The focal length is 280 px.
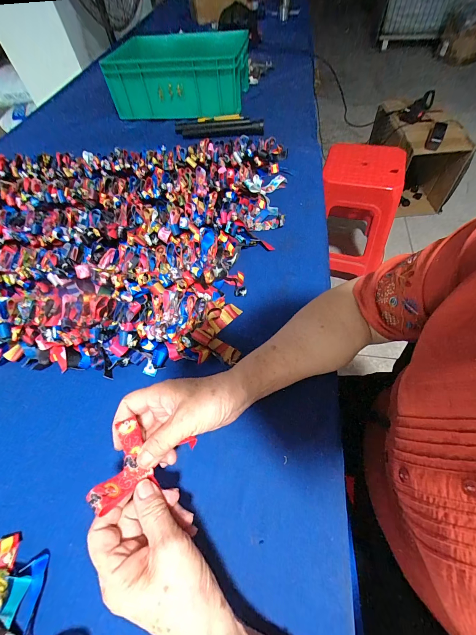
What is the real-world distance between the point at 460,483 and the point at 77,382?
1.498 ft

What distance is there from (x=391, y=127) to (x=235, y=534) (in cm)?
183.9

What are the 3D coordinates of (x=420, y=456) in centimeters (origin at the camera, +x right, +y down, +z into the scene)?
(16.5, 12.5, 25.0)

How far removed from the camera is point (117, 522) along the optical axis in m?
0.25

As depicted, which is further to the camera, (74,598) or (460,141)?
(460,141)

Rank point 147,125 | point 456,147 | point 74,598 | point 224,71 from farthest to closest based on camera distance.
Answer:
point 456,147, point 147,125, point 224,71, point 74,598

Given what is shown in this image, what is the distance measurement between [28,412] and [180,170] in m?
0.55

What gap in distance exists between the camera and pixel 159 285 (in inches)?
18.17

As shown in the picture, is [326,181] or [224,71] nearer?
[224,71]

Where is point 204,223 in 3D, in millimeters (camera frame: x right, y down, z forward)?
(-62, -175, 517)

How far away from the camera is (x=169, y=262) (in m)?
0.49

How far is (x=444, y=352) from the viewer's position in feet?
0.79

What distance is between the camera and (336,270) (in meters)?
1.30

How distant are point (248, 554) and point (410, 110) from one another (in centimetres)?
194.3

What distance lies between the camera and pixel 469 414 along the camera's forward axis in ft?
0.70

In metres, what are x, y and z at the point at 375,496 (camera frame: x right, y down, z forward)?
(0.196, 0.255, 0.395)

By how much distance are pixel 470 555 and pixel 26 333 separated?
1.826 ft

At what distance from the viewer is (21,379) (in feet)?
1.40

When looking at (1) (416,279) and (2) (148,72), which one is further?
(2) (148,72)

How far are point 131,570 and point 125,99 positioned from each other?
109.9 cm

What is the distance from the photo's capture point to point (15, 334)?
1.369 feet

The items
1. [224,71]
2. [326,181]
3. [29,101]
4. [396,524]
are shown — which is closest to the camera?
[396,524]

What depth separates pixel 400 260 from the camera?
13.97 inches
